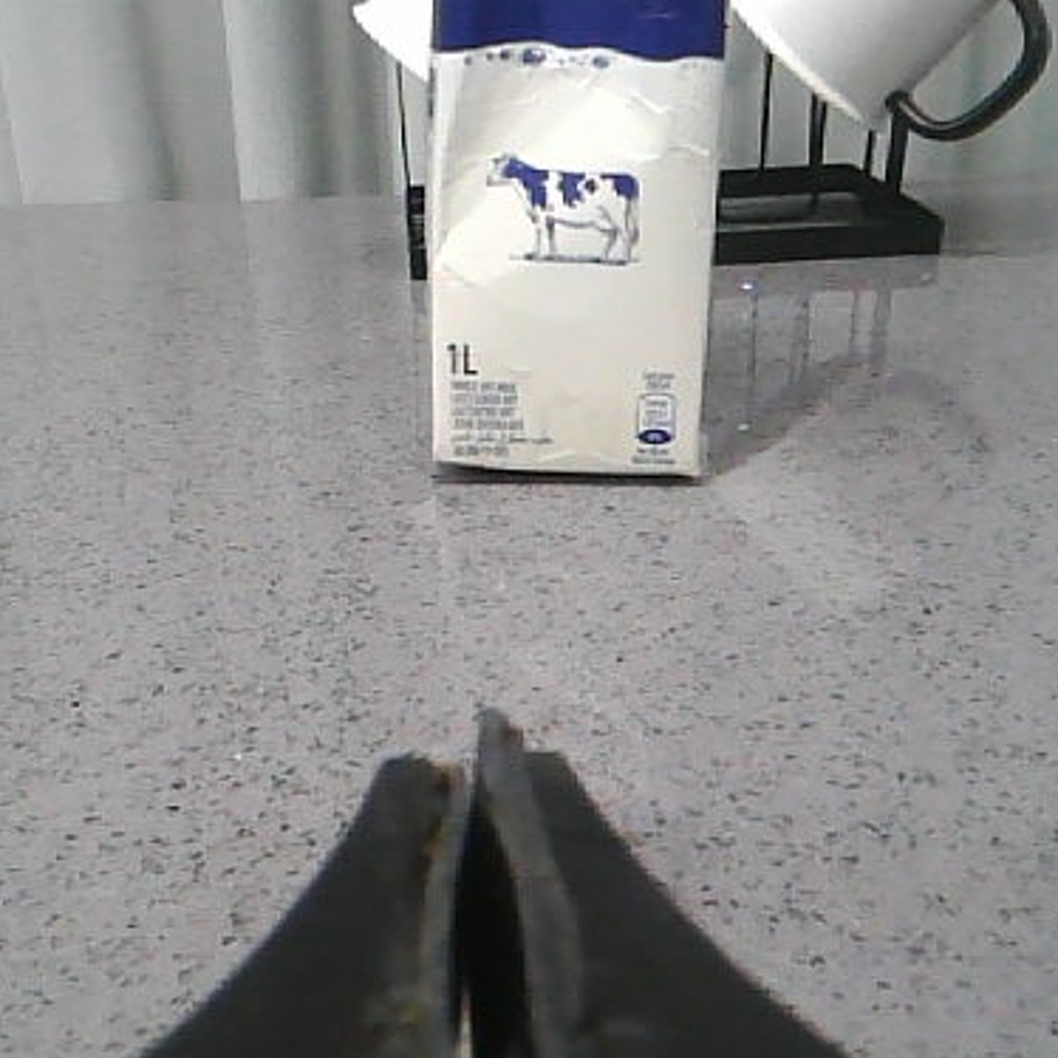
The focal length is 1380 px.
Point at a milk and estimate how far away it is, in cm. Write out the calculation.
Pixel: (581, 29)
Edge pixels: (432, 183), (715, 194)
Span in pixels = √((715 − 432)² + (194 − 183)²) = 283 px
Actual span ≈ 7.0 cm
Depth = focal length × actual span ÷ span in pixels = 1380 × 7.0 ÷ 283 = 34.1 cm
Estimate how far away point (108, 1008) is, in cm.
21.1
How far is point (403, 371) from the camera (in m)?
0.478
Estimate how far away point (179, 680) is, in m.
0.296
